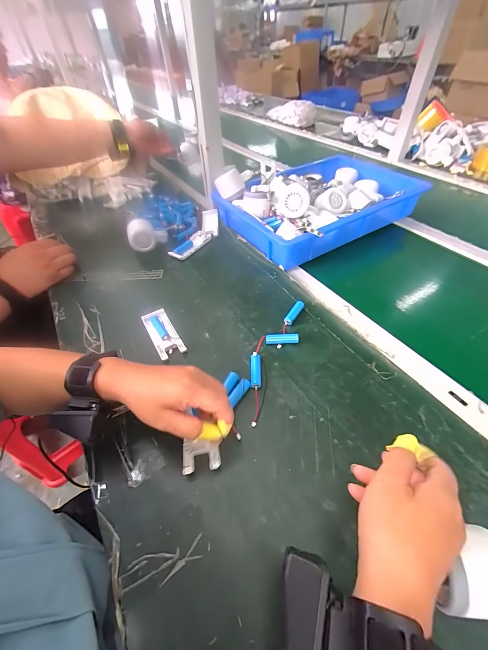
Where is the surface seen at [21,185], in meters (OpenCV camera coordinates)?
(-0.609, -0.384, 0.746)

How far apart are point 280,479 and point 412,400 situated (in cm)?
20.0

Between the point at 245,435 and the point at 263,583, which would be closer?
the point at 263,583

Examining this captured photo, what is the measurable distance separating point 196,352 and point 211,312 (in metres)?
0.09

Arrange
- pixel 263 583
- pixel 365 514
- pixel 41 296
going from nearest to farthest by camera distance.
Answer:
pixel 365 514 → pixel 263 583 → pixel 41 296

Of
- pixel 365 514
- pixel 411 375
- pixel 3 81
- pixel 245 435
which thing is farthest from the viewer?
pixel 3 81

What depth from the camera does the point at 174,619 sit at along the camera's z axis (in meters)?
0.23

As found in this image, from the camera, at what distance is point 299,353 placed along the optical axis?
1.351 ft

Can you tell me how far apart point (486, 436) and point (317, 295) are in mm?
292

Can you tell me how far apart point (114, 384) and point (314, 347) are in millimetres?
281

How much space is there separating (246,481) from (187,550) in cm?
8.1

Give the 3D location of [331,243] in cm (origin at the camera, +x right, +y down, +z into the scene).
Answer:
(18.0, -16.6, 55.9)

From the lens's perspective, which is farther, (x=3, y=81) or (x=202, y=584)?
(x=3, y=81)

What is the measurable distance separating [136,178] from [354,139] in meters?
0.86

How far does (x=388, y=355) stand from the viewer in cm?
40.1

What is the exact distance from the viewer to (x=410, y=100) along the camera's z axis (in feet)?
2.65

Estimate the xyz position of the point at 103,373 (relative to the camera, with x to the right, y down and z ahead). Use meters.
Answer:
(-0.152, 0.052, 0.293)

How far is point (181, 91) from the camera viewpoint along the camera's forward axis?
1784 mm

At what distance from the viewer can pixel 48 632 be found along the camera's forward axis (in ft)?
0.67

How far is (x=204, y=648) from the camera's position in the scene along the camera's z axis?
0.723 ft

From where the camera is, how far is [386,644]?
0.15 metres

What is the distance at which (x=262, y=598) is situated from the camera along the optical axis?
0.24 meters

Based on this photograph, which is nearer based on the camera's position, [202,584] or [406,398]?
[202,584]
